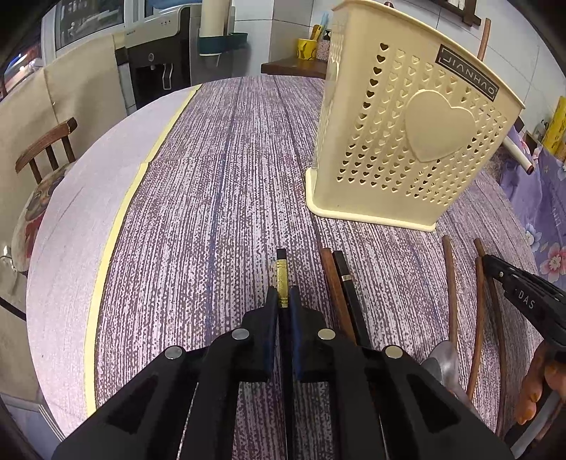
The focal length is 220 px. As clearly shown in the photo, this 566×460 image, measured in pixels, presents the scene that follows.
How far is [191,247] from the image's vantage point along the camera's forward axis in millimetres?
143

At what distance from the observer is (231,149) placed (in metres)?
0.21

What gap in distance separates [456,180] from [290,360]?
0.17 metres

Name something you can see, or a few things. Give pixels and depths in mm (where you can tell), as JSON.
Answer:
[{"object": "wooden chair", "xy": [46, 149]}, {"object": "gold band", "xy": [282, 280]}, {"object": "cream plastic utensil holder", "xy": [407, 142], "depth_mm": 107}]

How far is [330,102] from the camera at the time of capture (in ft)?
0.36

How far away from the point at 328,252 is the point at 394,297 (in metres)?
0.06

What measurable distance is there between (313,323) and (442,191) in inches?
5.64

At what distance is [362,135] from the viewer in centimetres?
10.9

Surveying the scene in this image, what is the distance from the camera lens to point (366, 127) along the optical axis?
0.10 metres

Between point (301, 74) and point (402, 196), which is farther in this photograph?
point (301, 74)

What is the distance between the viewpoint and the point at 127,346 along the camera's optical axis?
0.10 m

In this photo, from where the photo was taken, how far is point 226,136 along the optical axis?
22.8 centimetres

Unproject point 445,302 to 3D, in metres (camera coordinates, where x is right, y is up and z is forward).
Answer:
(0.131, -0.052, 0.134)

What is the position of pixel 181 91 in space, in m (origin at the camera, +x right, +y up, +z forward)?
(-0.206, 0.293, 0.328)

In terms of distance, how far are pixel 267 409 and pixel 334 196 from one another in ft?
0.48

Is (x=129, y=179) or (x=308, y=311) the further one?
(x=129, y=179)

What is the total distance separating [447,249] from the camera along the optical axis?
0.16 metres

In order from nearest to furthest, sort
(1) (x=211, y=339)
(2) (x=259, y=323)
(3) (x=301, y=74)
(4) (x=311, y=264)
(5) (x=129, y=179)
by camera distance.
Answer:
(2) (x=259, y=323)
(1) (x=211, y=339)
(4) (x=311, y=264)
(5) (x=129, y=179)
(3) (x=301, y=74)
